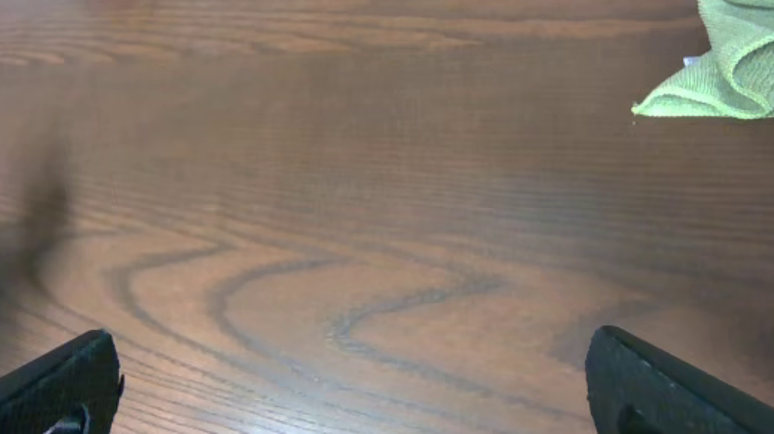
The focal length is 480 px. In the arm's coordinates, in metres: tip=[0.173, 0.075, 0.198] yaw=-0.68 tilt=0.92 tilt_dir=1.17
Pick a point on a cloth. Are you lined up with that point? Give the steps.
Cloth: at (755, 79)
Where the gripper would land if it went straight down: (468, 398)
Gap right in the picture ≈ 0.177 m
Gap up in the picture ≈ 0.164 m
Picture right, in the arm's axes = (cos(yaw), sin(yaw)) = (cos(-0.68), sin(-0.68)) = (0.778, -0.629)
Picture up, in the arm's axes = (-sin(yaw), cos(yaw)) = (0.629, 0.778)
Move = gap right · picture right + gap up · picture up = 0.177 · (0.778, -0.629) + 0.164 · (0.629, 0.778) = (0.241, 0.016) m
Target = tip + move = (0.173, 0.075) + (0.241, 0.016) = (0.414, 0.091) m
Distance to move = √(0.241² + 0.016²) = 0.242 m
Lined up (within 0.02 m)? 0.242 ≥ 0.02, so no
